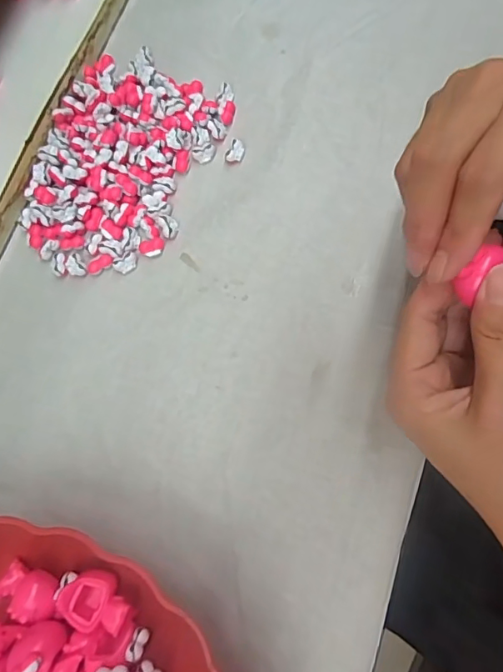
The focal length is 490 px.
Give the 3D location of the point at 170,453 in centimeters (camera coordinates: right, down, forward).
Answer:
(-4.2, 6.1, 27.0)

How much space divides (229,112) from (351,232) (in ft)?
0.35

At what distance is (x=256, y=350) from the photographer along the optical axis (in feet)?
0.90

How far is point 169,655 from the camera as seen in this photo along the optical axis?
24.9 centimetres

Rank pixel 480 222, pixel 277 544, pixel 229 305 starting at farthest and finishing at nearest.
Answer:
pixel 229 305 → pixel 277 544 → pixel 480 222

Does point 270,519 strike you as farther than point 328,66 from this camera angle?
No

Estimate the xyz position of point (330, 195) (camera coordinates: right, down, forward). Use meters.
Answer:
(0.047, -0.083, 0.285)

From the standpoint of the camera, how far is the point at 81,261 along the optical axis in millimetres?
296

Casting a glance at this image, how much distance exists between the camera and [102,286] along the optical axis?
0.961 ft

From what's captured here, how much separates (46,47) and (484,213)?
296 mm

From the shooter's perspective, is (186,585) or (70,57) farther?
(70,57)

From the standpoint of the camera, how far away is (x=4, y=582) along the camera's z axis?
0.26 m

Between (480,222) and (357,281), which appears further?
(357,281)

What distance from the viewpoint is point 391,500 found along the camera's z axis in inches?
9.64

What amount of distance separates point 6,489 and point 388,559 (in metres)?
0.20

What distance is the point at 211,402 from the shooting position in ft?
0.89

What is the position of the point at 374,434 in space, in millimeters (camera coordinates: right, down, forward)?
(64, 50, 253)

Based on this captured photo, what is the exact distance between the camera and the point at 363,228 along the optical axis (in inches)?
10.99

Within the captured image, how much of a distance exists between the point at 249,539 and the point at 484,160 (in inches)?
8.03

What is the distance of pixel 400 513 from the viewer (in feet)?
0.80

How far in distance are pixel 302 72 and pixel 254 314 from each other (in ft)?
0.52

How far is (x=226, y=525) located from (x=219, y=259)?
0.474 feet

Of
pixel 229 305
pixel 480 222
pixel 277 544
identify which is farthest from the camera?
pixel 229 305
